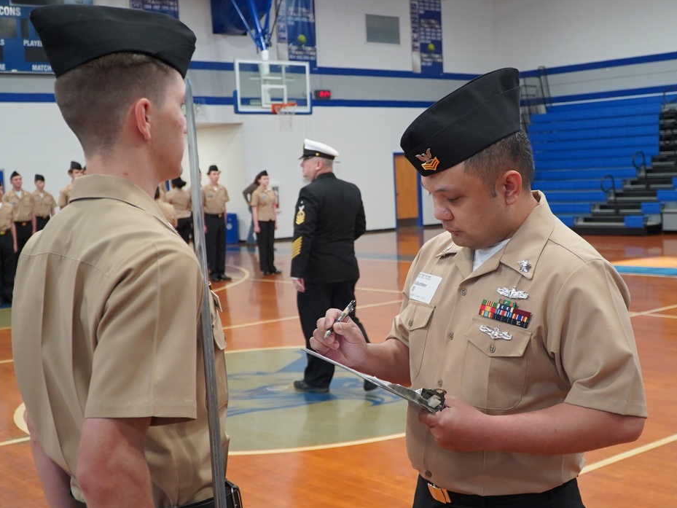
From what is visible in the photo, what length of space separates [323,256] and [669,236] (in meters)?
13.2

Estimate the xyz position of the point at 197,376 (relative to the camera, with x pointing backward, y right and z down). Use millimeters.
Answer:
(-1481, -257, 222)

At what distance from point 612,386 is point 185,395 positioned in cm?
88

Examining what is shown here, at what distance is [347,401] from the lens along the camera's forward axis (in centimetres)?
599

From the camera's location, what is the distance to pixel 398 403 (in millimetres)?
5889

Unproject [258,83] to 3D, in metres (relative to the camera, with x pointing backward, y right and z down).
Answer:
(-18.71, -1.84, -3.91)

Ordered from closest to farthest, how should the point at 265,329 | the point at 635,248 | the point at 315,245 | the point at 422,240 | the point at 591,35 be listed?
the point at 315,245 < the point at 265,329 < the point at 635,248 < the point at 422,240 < the point at 591,35

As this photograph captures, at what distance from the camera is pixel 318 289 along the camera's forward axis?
20.8 feet

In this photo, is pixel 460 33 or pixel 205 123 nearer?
pixel 205 123

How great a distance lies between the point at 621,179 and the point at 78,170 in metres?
13.0

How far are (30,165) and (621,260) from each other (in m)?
11.8

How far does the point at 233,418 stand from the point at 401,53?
18.7 metres

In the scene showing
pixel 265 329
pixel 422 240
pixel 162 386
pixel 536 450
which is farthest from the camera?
pixel 422 240

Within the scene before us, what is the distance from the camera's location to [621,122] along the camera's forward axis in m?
21.3

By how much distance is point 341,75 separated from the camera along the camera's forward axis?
2169 cm

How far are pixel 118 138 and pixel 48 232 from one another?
22 centimetres

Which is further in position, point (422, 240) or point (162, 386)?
point (422, 240)

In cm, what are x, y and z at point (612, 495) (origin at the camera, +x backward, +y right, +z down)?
(-399, 134, 118)

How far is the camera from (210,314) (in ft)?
4.70

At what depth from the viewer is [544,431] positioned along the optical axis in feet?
5.66

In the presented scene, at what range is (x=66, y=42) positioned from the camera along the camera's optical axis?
57.8 inches

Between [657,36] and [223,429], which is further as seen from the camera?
[657,36]

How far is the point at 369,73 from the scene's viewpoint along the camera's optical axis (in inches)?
876
